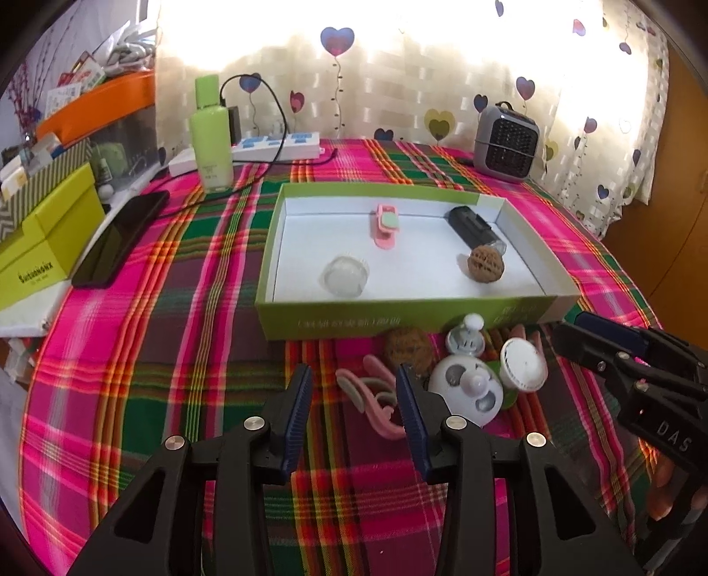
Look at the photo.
Operator: depth from camera for the spot at <366, 200>
Robot: 9.8 in
Operator: When you look at this picture and think about how far things are from the camera, which would you say is nearer, the spot at <215, 151> or the spot at <280, 177>?
Robot: The spot at <215, 151>
Operator: distance camera the spot at <458, 242>
Robot: 9.7 in
Operator: What's the length of the vector from the spot at <366, 200> to the spot at <252, 286>?
Robot: 5.3 in
